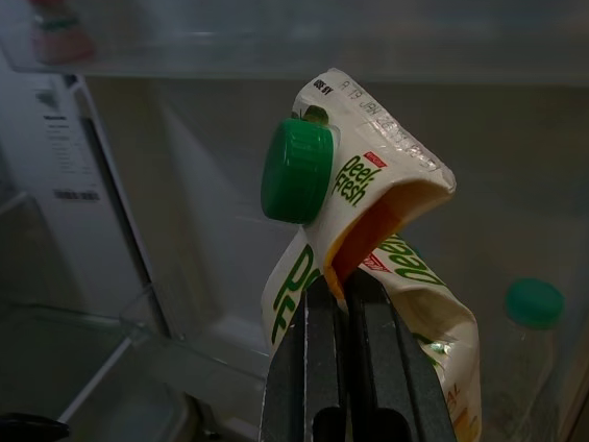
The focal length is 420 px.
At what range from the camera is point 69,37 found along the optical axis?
27.6 cm

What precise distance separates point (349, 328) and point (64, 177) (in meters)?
0.465

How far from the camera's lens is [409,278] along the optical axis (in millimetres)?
105

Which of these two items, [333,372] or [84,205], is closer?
[333,372]

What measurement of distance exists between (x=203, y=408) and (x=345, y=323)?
63.7 centimetres

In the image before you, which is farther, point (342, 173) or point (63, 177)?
point (63, 177)

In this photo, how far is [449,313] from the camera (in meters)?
0.104

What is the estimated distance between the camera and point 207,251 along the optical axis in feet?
1.499

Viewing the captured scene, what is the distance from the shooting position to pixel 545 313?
0.214 metres

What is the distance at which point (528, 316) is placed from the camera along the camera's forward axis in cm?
21.7

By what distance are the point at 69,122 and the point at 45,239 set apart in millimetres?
178

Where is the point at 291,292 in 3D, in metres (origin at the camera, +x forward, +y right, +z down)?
(0.132, -0.001, 0.022)

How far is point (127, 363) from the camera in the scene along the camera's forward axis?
0.513 m

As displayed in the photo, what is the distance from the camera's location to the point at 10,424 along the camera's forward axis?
0.201 metres

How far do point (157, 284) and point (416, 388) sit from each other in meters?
0.417

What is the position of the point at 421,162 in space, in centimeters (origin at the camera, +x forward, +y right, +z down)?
(8.7, 2.6, -1.2)

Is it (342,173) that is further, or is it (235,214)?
(235,214)

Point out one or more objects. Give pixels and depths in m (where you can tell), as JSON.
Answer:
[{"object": "green cap", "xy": [295, 172], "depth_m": 0.095}, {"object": "green-capped water bottle", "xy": [532, 311]}]
